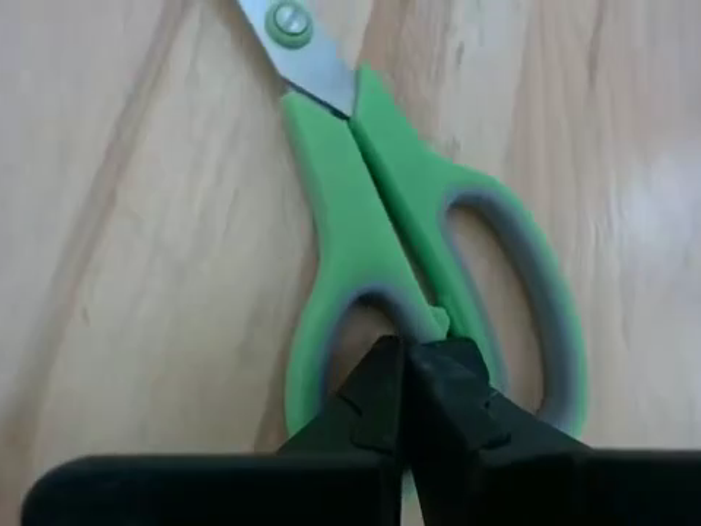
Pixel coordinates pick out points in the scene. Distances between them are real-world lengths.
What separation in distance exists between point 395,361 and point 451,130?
0.193ft

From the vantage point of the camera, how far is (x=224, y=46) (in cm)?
9.6

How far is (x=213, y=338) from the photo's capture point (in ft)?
0.30

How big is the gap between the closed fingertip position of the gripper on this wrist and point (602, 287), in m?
0.06

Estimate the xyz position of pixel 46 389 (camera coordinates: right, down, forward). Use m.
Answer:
(-0.053, 0.022, 0.081)

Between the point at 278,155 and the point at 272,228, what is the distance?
1.5 cm

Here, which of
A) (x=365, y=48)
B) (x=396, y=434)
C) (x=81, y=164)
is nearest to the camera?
(x=396, y=434)

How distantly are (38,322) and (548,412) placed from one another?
0.11 m

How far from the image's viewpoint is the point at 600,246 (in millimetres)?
123

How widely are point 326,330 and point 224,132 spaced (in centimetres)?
4.4

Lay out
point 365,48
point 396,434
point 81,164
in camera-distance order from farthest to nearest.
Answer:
point 365,48
point 81,164
point 396,434

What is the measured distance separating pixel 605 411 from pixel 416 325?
0.199 ft

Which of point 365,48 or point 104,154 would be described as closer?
point 104,154

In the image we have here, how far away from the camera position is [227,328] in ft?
0.30

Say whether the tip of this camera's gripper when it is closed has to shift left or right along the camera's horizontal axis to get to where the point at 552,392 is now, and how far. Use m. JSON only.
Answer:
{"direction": "right", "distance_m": 0.037}

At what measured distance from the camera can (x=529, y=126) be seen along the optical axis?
12.0 cm

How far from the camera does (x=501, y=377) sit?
103 mm

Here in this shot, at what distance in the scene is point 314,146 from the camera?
0.10m

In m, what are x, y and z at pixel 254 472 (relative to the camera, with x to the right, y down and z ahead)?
(-0.007, 0.015, 0.035)

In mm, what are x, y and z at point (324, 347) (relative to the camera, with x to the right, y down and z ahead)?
(-5, 16, 90)

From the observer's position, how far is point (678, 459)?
0.110ft

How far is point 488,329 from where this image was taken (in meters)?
0.10

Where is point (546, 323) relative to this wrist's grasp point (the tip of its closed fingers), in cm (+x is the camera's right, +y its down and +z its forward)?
(3.6, -0.6, 0.2)

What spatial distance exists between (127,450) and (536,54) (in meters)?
0.13

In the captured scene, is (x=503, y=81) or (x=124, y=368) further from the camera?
(x=503, y=81)

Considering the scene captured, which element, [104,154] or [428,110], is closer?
[104,154]
